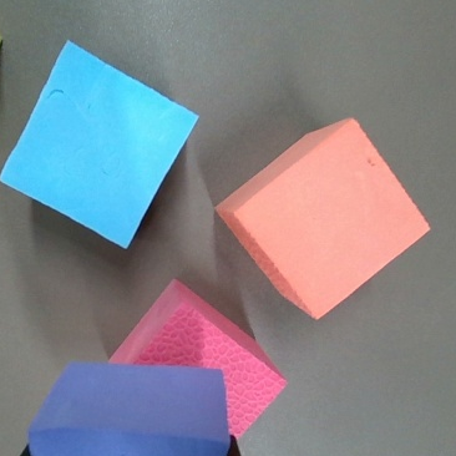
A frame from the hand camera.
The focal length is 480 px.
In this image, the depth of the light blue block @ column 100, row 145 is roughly 19.3 centimetres.
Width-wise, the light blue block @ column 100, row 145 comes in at 5.7 centimetres.
